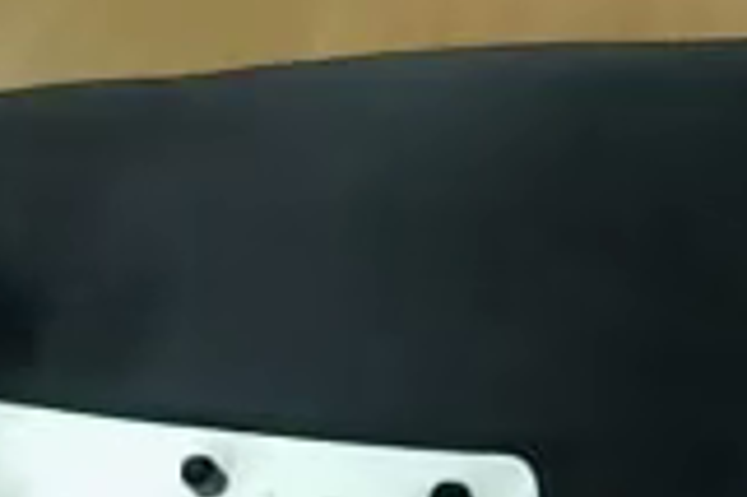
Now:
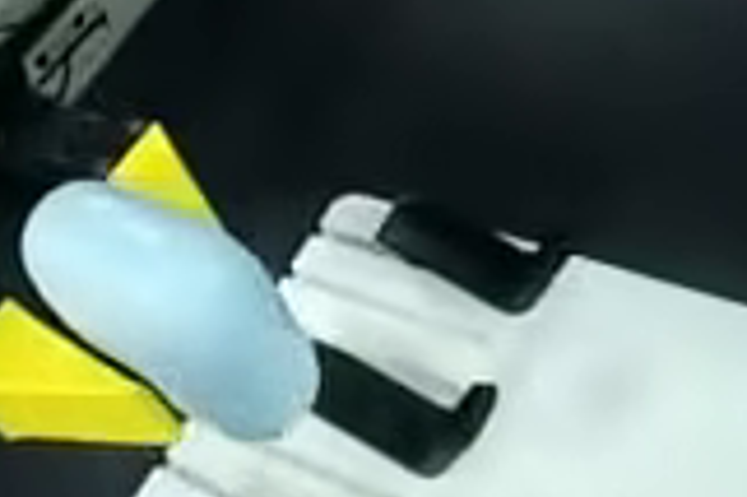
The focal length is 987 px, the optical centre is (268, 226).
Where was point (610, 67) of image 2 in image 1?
[48, 224]
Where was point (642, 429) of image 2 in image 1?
out of view
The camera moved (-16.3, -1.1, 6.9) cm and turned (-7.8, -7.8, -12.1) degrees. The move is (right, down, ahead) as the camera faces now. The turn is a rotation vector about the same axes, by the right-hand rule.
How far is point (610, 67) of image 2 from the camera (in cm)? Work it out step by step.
Match in image 1: (48, 224)
Lens distortion: too large to triangulate
Depth by eye ≈ 36.3 cm
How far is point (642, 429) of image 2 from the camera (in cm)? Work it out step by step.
Match in image 1: out of view, so can't triangulate
Depth by eye ≈ 26.7 cm
